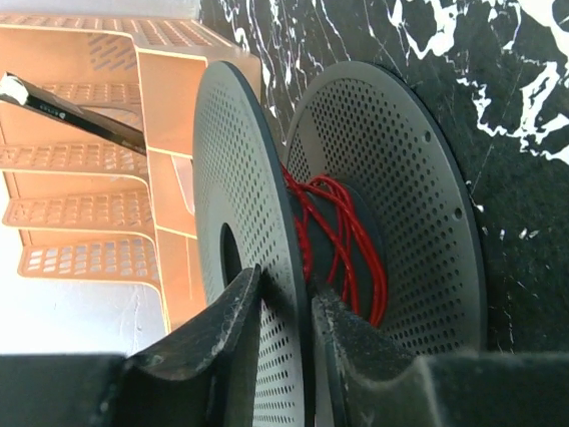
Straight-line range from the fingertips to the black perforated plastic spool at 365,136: 8 cm.
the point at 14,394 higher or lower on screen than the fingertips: Lower.
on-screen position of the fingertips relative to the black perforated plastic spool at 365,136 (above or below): Below.
